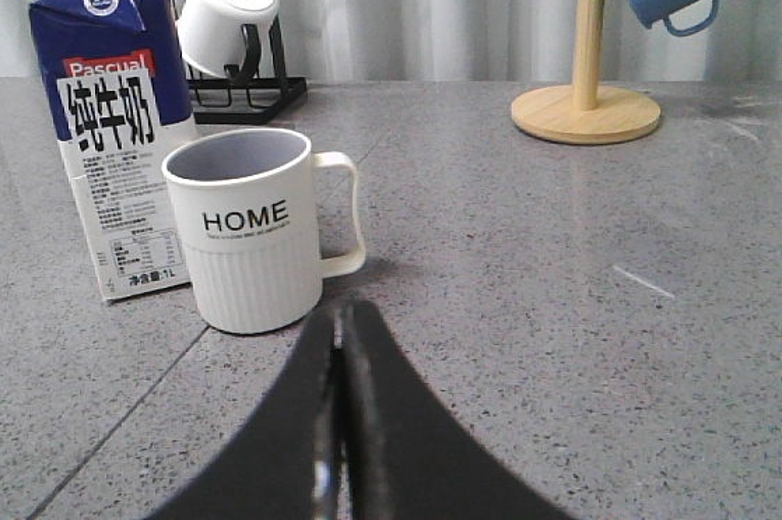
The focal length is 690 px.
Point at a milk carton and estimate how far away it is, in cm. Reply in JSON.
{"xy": [102, 20], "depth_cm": 37.7}
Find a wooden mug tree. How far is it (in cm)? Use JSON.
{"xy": [584, 111], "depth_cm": 62.8}
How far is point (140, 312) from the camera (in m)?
0.43
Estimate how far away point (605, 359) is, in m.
0.34
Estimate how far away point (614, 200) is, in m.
0.49
